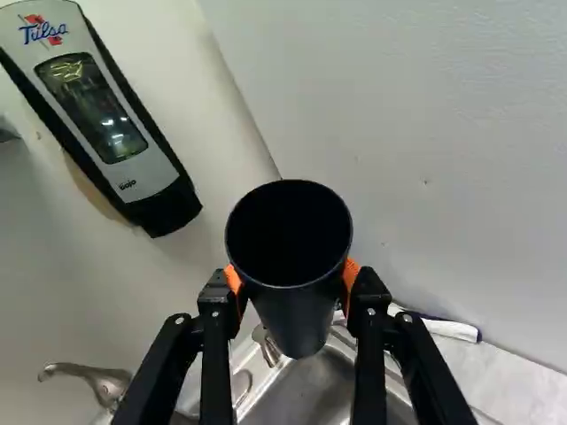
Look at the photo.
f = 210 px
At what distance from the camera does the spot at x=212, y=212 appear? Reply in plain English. Along the camera's viewing axis, the spot at x=212, y=212 is 17.0 inches out.
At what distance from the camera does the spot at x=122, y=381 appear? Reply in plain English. Along the camera's viewing axis, the spot at x=122, y=381 is 11.1 inches out.
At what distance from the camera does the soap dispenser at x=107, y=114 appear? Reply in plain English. Along the camera's viewing axis, the soap dispenser at x=107, y=114 is 9.9 inches out.
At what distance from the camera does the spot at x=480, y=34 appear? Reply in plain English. Along the camera's viewing axis, the spot at x=480, y=34 is 5.5 inches out.
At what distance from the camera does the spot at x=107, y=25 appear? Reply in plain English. Along the camera's viewing axis, the spot at x=107, y=25 is 11.6 inches out.
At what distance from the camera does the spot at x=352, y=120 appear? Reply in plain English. Along the camera's viewing axis, the spot at x=352, y=120 is 9.8 inches out.
